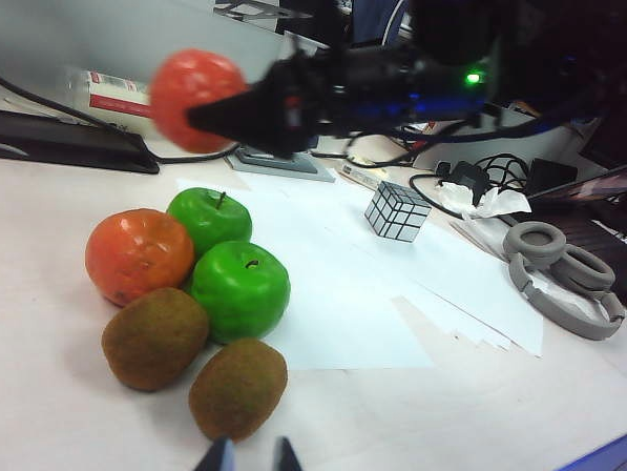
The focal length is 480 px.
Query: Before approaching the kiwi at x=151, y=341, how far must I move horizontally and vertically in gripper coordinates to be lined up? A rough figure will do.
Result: You'd move 8 cm left and 11 cm down.
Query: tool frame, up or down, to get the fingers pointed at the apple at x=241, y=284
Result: It's down in the gripper's frame.
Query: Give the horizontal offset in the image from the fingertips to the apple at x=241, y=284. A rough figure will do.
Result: 4 cm left, roughly.
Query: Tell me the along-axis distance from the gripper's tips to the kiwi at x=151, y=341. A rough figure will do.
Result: I'd say 17 cm.
